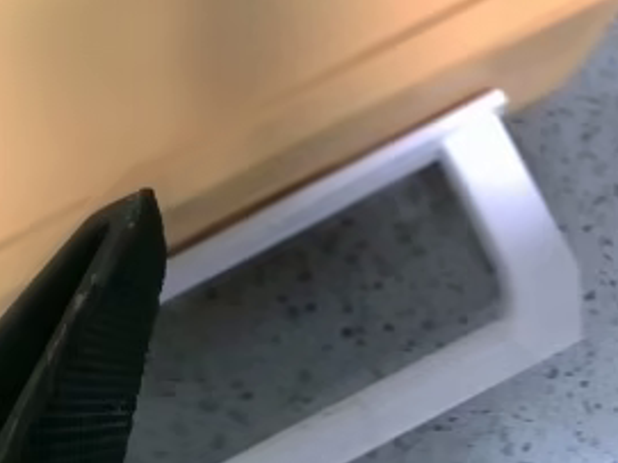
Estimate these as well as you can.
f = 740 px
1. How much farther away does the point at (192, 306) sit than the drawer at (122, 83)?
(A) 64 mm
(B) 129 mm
(A)
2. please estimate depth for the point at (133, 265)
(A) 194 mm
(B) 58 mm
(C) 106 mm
(C)
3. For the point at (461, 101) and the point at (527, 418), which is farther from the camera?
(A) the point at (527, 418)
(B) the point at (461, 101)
(A)
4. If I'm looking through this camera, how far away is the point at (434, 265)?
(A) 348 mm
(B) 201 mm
(B)
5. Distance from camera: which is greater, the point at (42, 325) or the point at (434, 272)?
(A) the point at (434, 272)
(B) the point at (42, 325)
(A)
